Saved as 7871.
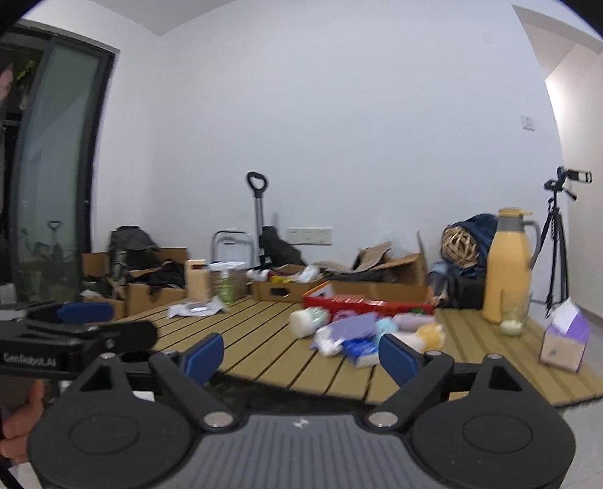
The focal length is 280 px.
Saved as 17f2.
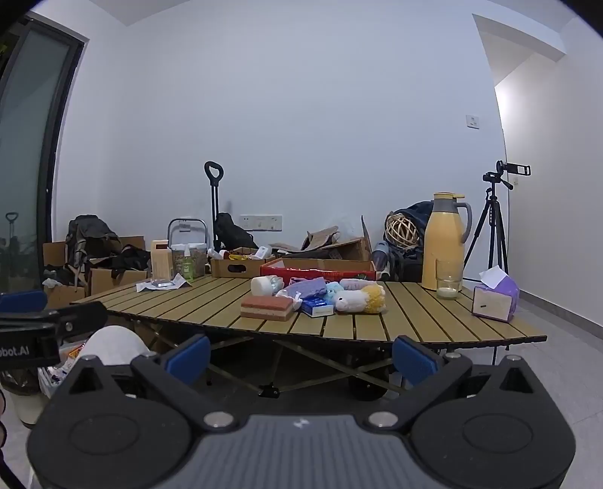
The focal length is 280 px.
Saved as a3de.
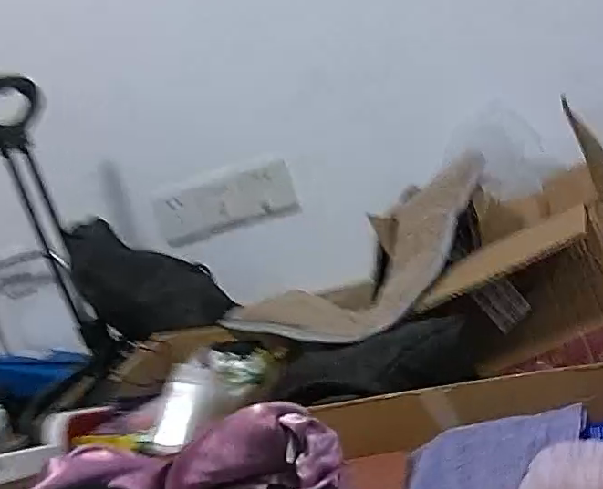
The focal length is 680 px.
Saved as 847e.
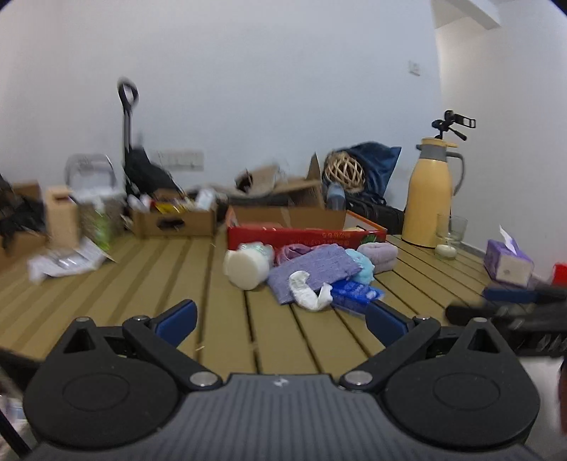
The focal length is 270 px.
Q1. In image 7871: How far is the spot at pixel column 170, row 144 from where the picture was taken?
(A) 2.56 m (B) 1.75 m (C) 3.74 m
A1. B

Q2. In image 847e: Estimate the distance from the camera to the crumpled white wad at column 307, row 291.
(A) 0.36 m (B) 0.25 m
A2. A

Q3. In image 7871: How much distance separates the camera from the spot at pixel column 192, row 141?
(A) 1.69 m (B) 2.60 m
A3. A

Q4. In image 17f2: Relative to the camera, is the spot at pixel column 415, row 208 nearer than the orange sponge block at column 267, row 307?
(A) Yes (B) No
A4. B

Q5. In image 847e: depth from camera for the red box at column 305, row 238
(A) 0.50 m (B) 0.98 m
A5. A

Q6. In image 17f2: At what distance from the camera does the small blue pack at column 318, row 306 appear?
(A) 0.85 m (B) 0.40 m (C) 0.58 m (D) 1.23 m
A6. C

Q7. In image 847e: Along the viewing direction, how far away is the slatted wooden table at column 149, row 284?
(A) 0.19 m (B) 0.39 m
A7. B

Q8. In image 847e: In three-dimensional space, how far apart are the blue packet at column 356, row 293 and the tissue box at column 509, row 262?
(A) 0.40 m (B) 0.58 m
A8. A

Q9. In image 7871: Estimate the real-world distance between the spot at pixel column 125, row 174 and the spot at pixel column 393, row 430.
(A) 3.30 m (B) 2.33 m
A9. B

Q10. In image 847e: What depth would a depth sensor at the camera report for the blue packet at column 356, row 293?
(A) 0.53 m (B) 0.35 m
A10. B

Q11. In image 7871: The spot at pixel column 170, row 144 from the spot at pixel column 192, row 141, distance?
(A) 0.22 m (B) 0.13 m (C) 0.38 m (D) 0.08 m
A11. A

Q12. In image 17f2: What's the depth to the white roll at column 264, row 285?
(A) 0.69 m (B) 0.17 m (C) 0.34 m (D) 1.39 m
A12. A

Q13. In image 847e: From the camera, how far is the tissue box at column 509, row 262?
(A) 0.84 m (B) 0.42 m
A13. B

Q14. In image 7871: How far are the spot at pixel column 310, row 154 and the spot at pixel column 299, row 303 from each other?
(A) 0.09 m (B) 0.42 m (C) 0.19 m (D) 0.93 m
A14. D

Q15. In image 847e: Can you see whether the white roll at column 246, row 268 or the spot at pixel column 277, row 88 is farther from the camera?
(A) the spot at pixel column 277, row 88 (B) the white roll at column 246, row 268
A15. A

